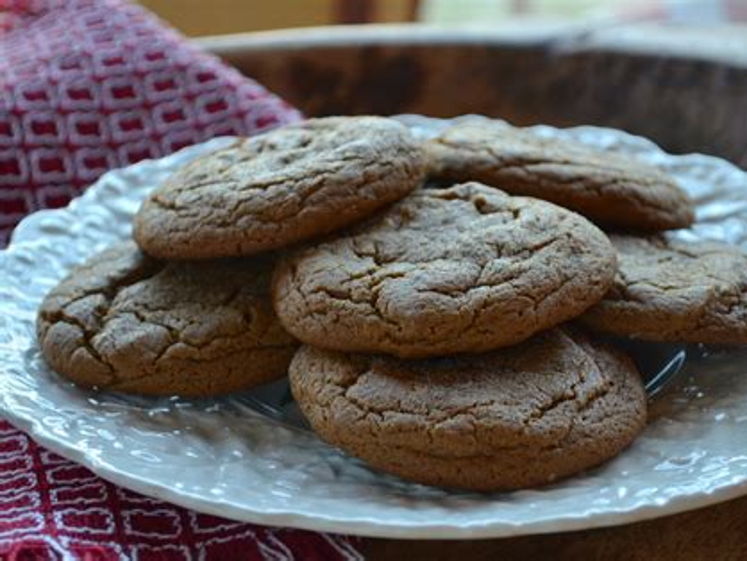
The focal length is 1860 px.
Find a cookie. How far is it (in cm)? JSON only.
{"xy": [476, 410], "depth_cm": 41.3}
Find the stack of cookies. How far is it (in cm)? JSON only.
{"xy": [413, 293], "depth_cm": 42.4}
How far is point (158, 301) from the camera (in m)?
0.47
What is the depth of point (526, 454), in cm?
41.3
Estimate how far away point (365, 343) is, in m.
0.42
